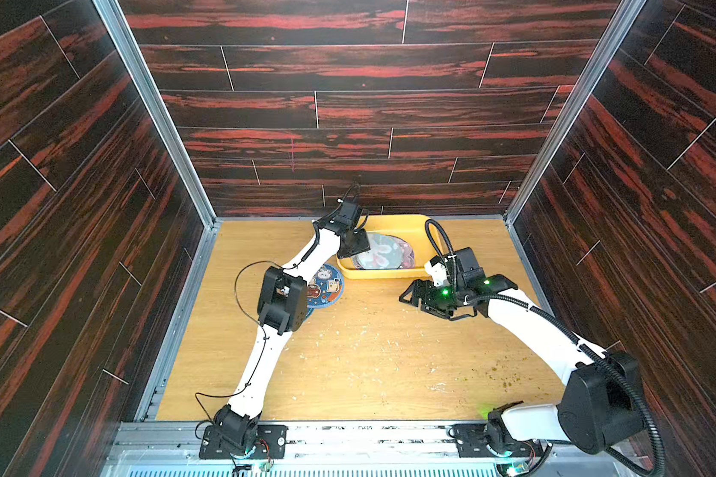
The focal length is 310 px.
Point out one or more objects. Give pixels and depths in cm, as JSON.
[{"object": "aluminium front rail", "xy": [173, 449], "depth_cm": 73.9}]
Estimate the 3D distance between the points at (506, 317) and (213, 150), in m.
0.947
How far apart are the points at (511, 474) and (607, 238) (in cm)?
61.1
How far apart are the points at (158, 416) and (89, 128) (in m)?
0.701
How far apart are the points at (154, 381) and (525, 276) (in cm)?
120.6
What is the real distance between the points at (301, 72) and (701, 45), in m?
0.813
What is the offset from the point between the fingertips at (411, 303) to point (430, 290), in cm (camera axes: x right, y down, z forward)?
2.6, -4.7, -9.2
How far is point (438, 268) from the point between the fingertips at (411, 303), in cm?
12.5
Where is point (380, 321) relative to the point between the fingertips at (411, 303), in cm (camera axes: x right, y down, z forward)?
-7.2, 7.3, 10.6
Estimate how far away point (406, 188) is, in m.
1.125
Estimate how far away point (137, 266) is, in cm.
83.1
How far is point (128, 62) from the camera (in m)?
0.794
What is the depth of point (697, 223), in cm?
58.8
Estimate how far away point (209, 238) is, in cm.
121.1
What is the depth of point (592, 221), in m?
0.836
